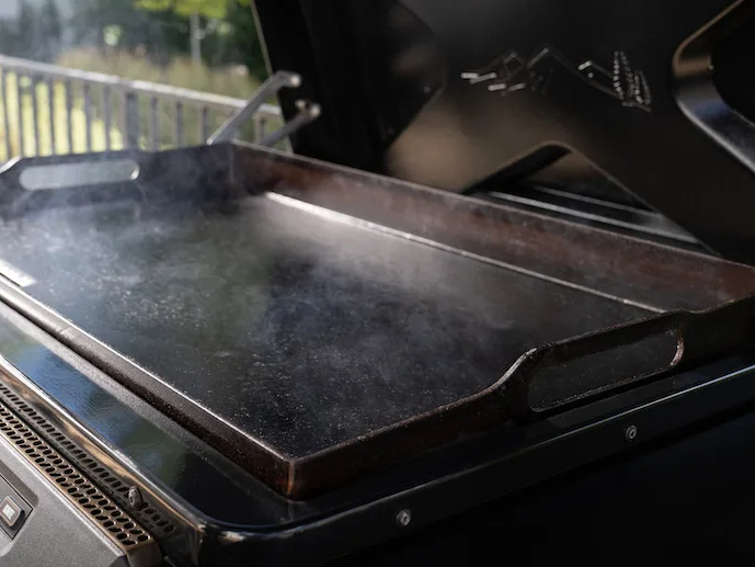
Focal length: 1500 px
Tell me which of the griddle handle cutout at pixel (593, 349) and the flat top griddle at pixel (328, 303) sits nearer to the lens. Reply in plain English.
Out of the griddle handle cutout at pixel (593, 349) and the flat top griddle at pixel (328, 303), closest to the camera is the griddle handle cutout.

